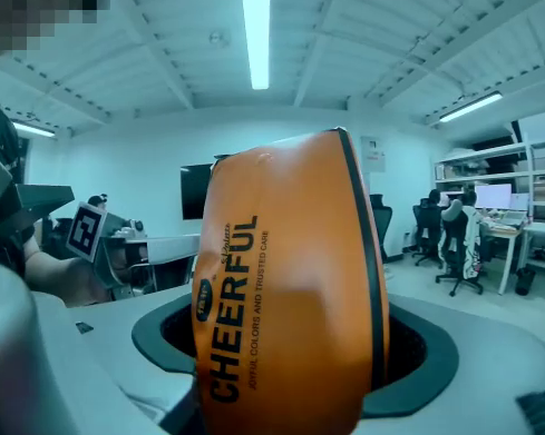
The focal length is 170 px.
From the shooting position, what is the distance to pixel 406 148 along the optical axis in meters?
4.489

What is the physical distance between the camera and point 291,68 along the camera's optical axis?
3.179 m

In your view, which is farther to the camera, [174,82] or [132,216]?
[132,216]

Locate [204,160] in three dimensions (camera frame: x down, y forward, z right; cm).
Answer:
(-152.0, 426.7, -185.6)

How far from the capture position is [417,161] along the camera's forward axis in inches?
179.03

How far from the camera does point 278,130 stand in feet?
14.381

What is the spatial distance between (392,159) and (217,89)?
18.792ft

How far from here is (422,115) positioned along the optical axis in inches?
169.32

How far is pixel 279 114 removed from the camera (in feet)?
14.374

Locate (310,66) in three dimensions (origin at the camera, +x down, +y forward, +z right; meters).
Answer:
(-3.258, 2.779, 0.775)

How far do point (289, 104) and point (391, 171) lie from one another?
12.667ft

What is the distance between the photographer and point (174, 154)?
13.776ft

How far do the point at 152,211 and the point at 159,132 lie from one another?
7.612 ft

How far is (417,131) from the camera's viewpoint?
4.465 meters

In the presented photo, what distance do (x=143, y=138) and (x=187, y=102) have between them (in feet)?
5.734

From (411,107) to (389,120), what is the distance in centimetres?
107.7

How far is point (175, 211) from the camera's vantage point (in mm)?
4243

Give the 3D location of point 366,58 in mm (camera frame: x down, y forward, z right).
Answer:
(-3713, 2635, 2143)

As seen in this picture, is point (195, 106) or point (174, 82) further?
point (195, 106)

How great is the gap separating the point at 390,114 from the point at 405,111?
0.808m

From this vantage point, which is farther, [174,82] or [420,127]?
[420,127]
